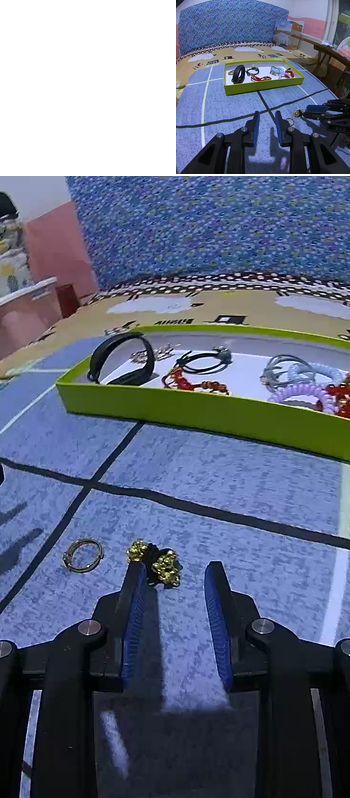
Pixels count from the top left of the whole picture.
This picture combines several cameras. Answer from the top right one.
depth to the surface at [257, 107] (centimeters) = 19.1
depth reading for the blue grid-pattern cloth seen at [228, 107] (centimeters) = 17.9
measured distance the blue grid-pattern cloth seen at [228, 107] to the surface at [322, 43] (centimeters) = 104.3
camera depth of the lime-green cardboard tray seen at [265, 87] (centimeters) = 24.1
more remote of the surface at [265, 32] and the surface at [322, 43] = surface at [265, 32]
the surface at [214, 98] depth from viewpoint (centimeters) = 19.2
